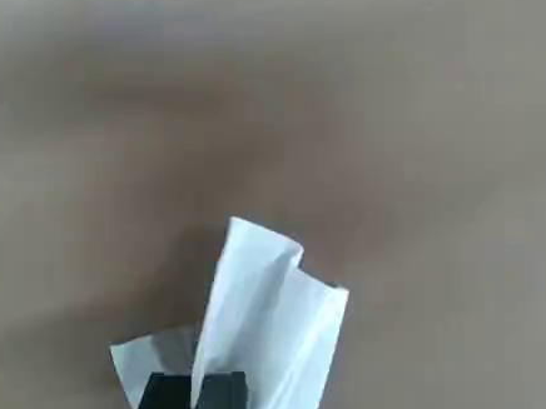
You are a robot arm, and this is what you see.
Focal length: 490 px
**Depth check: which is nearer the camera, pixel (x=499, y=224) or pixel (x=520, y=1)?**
pixel (x=520, y=1)

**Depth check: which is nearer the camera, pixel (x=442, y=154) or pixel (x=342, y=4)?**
pixel (x=342, y=4)

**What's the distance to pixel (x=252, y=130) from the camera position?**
14.9 centimeters

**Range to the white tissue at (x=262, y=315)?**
15.1 centimeters

